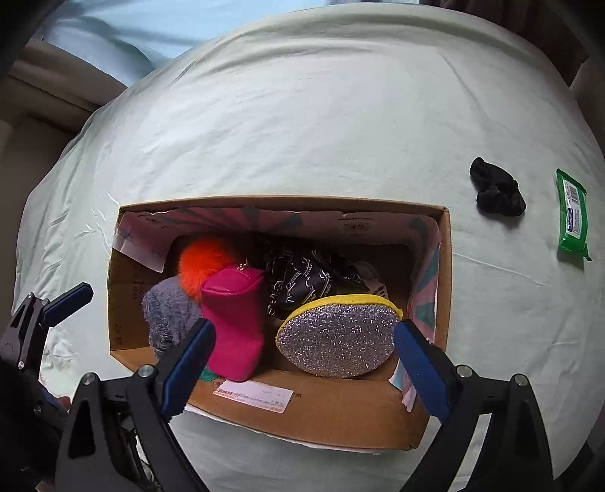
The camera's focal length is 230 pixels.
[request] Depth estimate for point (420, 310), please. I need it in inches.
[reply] approx. 5.9 inches
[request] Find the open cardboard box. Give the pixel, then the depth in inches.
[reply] (325, 409), 6.0 inches
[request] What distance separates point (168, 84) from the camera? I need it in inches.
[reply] approx. 14.4 inches
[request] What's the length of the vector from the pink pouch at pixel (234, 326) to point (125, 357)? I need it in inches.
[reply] approx. 5.7 inches
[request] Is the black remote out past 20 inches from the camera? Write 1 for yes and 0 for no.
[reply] not visible
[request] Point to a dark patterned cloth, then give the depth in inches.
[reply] (303, 280), 6.5 inches
